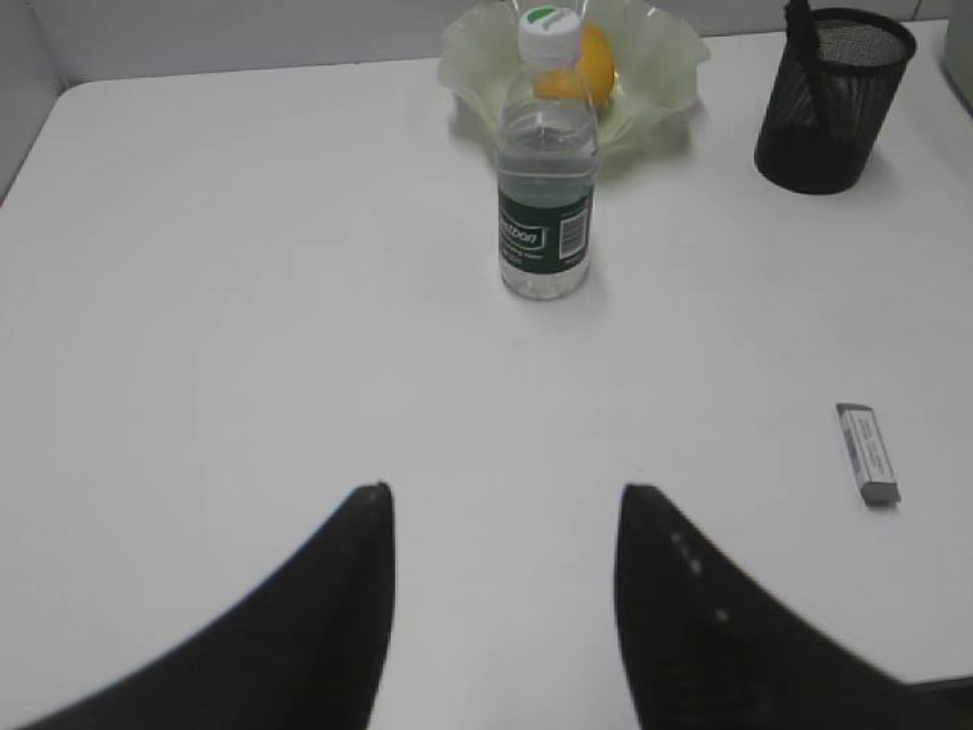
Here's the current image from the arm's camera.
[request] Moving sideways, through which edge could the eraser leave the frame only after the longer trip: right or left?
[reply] left
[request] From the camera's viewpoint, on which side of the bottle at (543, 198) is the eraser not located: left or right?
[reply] left
